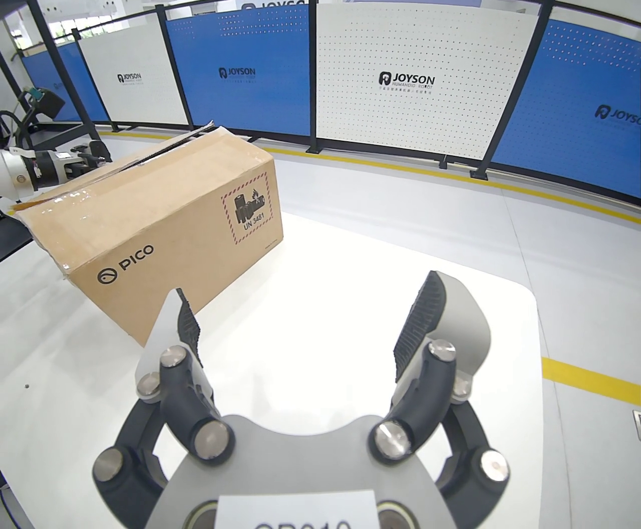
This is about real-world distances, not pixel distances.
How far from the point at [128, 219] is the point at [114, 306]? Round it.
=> About 10 centimeters.
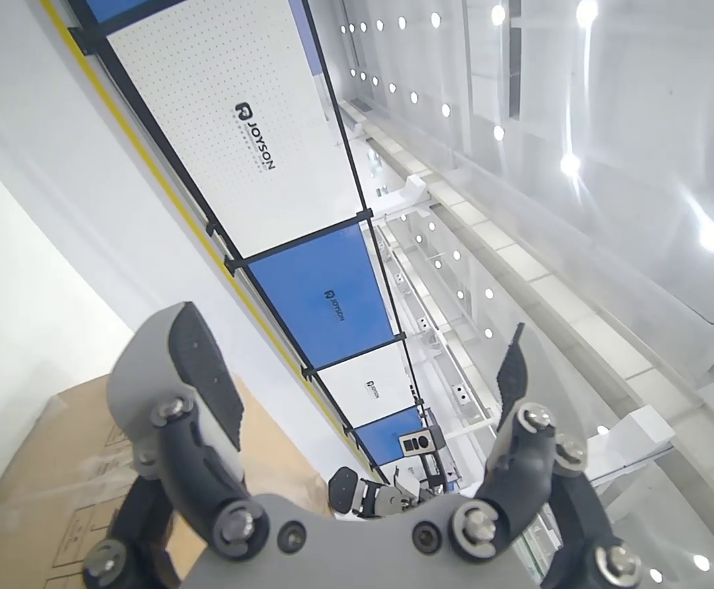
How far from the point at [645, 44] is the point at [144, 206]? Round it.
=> About 725 centimeters.
